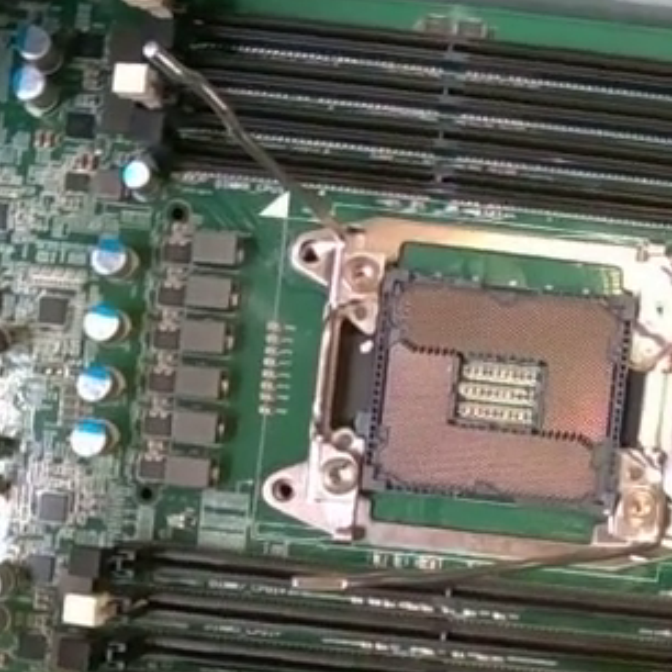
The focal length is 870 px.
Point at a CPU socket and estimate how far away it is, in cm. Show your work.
Pixel: (466, 389)
Edge pixels: (478, 553), (514, 234)
Apparent size = sqrt((514 - 478)**2 + (553 - 234)**2) = 321 px
True size ~ 7.6 cm
Depth = focal length * true size / apparent size = 870 * 7.6 / 321 = 20.6 cm
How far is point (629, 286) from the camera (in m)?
0.20
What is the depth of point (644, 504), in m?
0.20
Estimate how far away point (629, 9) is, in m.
0.20
